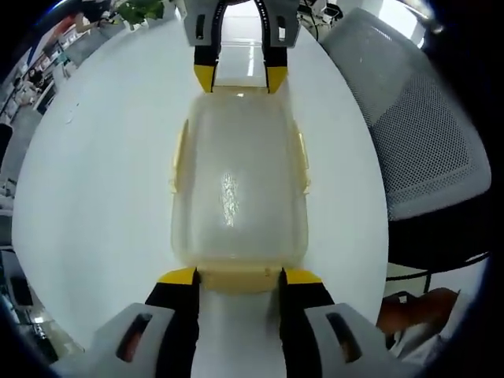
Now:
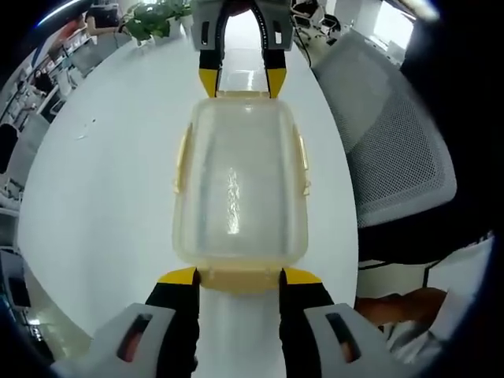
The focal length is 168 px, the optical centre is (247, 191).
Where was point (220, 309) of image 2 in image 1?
[212, 331]
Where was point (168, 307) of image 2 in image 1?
on the gripper
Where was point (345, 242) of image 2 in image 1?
[375, 241]
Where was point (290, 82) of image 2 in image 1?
[298, 52]
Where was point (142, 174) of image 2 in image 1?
[116, 155]
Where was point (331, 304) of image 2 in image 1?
on the gripper
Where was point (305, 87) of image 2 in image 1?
[314, 58]
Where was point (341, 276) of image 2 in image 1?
[368, 284]
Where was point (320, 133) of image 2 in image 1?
[337, 104]
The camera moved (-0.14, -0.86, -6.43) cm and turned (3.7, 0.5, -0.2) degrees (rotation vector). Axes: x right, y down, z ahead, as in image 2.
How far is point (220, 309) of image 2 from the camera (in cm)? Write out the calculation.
Same point in image 1: (212, 331)
Lens distortion: too large to triangulate
Depth ≈ 16.7 cm
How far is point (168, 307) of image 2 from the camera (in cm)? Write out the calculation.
Same point in image 1: it moves with the camera, so can't triangulate
Depth ≈ 5.9 cm
